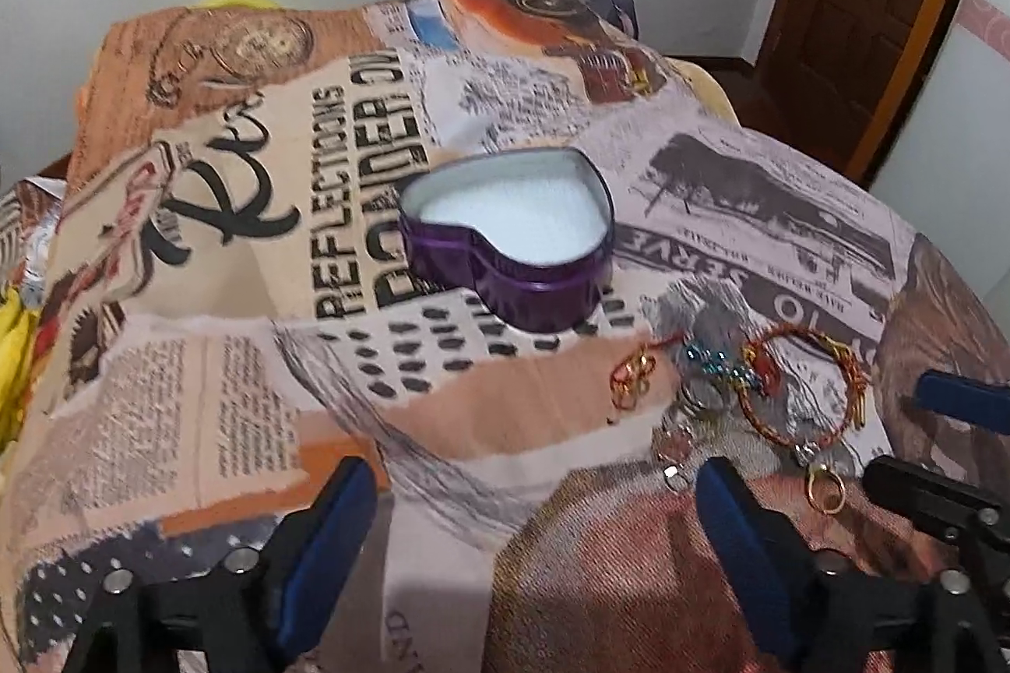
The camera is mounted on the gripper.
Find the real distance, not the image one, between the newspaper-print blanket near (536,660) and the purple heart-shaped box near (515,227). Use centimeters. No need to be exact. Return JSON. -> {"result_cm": 17}
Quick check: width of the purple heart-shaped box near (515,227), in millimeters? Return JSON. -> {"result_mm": 91}
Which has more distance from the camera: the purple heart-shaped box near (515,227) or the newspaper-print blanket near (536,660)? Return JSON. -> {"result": "purple heart-shaped box"}
